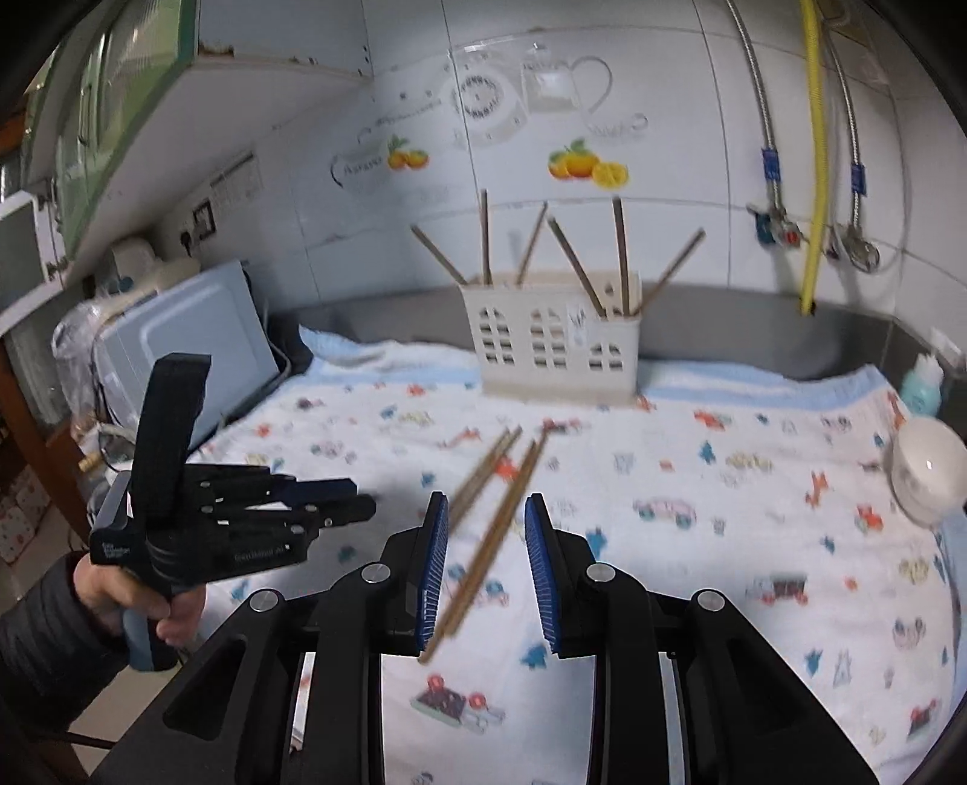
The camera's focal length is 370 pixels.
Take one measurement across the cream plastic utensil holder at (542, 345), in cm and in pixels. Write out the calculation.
Actual span ≈ 15.1 cm
Edge pixels: (550, 272), (551, 399)
Apparent span = √((551 − 550)² + (399 − 272)²) = 127 px
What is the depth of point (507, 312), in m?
0.388
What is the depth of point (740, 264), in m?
0.369
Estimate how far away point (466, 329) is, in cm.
52.7
